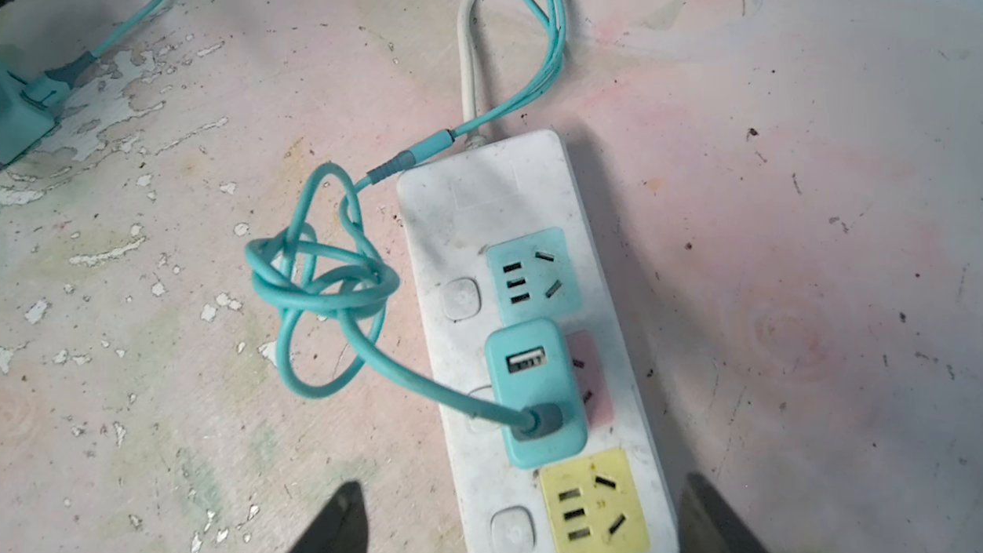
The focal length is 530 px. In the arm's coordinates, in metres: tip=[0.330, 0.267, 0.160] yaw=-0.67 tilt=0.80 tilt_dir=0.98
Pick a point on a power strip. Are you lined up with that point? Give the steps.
Power strip: pixel (568, 526)
Spot straight below the gripper: (532, 457)
Offset right in the image ≈ 0.011 m
Offset up in the image ≈ -0.026 m
Image right, in the arm's axes = (cos(yaw), sin(yaw)) = (cos(-0.67), sin(-0.67)) = (0.784, -0.621)
Image up, in the arm's axes = (-sin(yaw), cos(yaw)) = (0.621, 0.784)
Move = offset right * image right + offset up * image up = 0.011 * (0.784, -0.621) + (-0.026) * (0.621, 0.784) = (-0.008, -0.027) m
Goal = tip + move = (0.330, 0.267) + (-0.008, -0.027) = (0.322, 0.240) m
Length of the move = sqrt((-0.008)^2 + (-0.027)^2) = 0.028 m
Lined up (within 0.02 m)? 0.028 >= 0.02, so no
